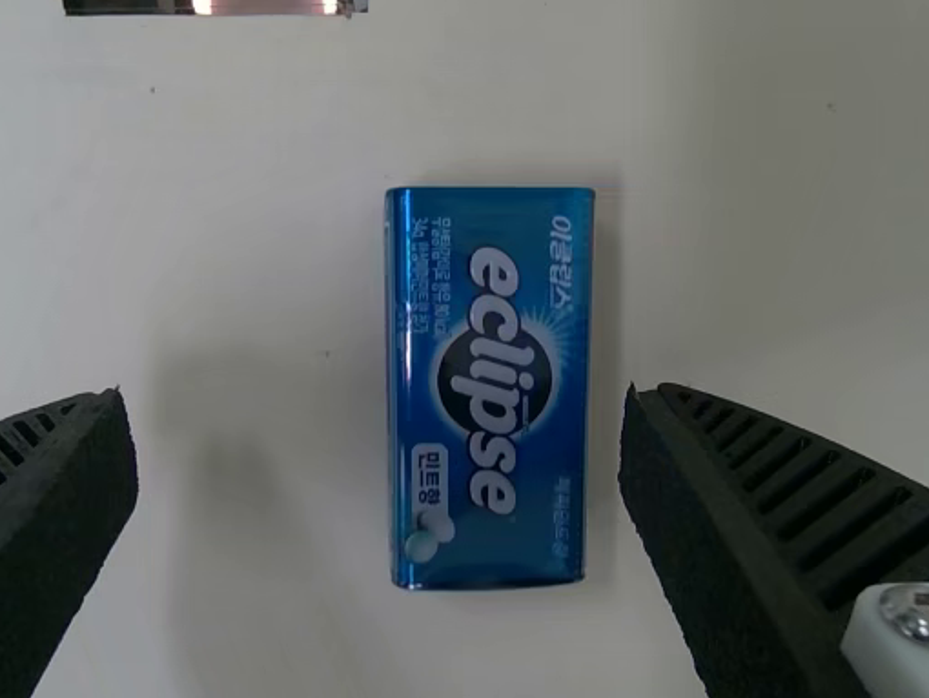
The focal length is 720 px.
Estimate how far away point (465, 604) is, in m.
0.161
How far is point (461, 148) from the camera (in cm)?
14.6
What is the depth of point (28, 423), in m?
0.099
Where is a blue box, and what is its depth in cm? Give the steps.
Position in the image: (487, 263)
Endpoints: (490, 188), (490, 587)
Span in the image = 587 - 188 = 399 px
True span ≈ 7.6 cm
Distance from the camera = focal length × true span / span in the image = 720 × 7.6 / 399 = 13.7 cm
